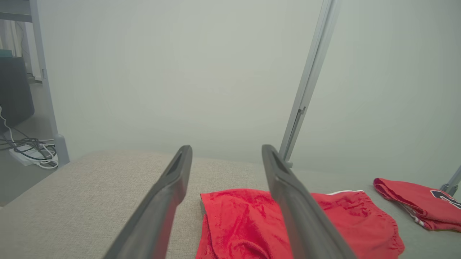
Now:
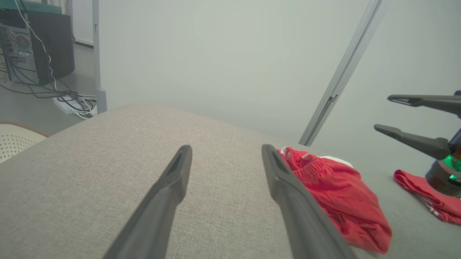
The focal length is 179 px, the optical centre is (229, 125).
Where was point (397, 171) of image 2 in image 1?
[376, 180]
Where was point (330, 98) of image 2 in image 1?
[299, 110]
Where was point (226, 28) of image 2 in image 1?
[183, 58]
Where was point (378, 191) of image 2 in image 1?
hidden
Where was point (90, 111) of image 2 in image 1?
[53, 158]
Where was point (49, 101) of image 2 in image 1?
[6, 154]
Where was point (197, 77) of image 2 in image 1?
[161, 110]
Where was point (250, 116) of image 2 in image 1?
[223, 140]
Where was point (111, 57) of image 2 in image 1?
[62, 102]
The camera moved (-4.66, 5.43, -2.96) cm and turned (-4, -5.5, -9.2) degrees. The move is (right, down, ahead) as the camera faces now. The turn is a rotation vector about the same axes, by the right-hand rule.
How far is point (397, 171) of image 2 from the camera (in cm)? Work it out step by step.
Same point in image 1: (376, 180)
Lens distortion: too large to triangulate
Depth by eye ~ 48.0 cm
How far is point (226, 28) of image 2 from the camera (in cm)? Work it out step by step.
Same point in image 1: (183, 58)
Lens distortion: small
Corrected for the turn = (183, 58) rotated by (4, 5.5, 9.2) degrees = (212, 39)
Disparity in x = 212 - 226 = -14 px
Pixels from centre = 212 - 229 = -17 px
Depth = (focal length * move right - pixels from centre * move ahead) / disparity = (179 * (-4.66) - (-17) * (-2.96)) / (-14) = (-834.14 - 50.32) / (-14) = -884.46 / (-14) = 63.2 cm
